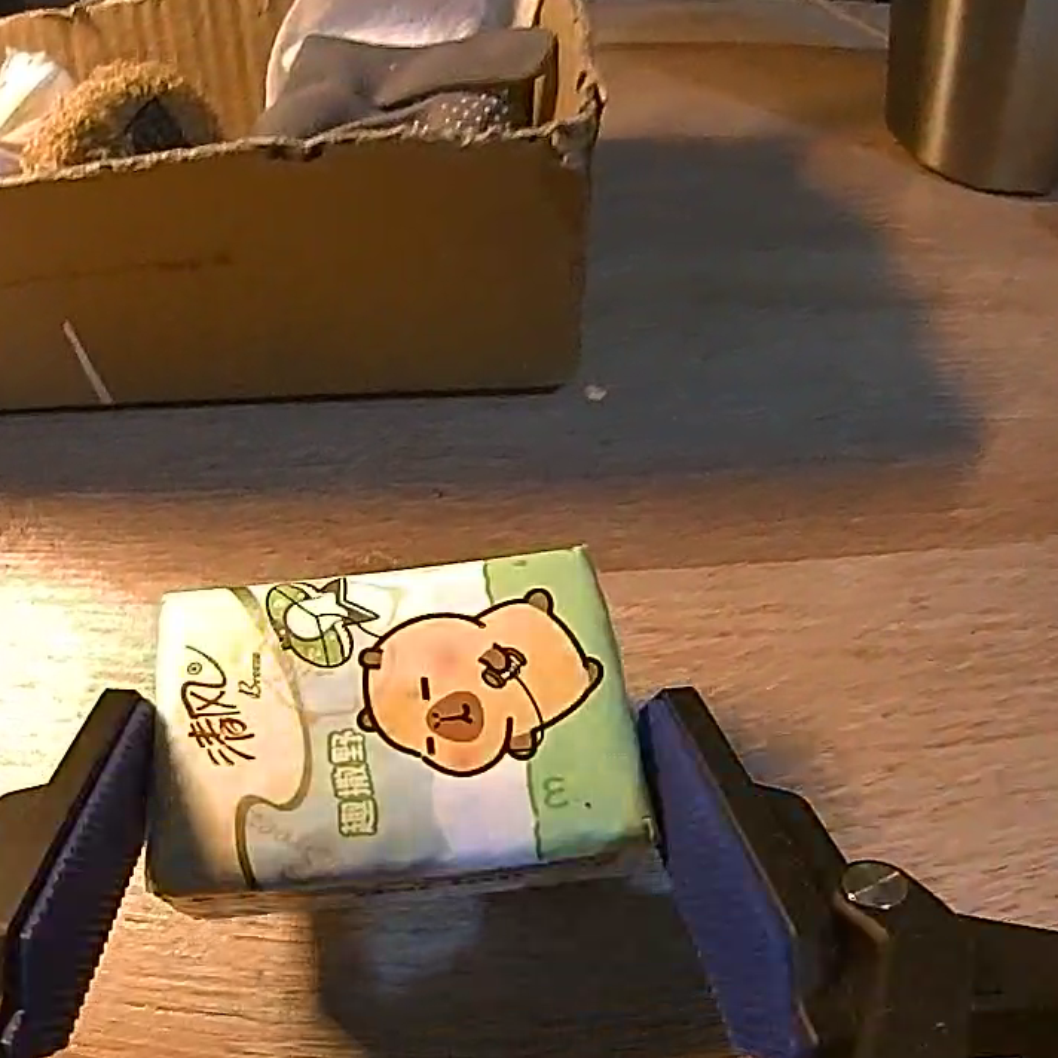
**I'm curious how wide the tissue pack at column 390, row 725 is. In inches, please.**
2.4 in.

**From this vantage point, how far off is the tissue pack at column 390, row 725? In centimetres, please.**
11.2 cm.

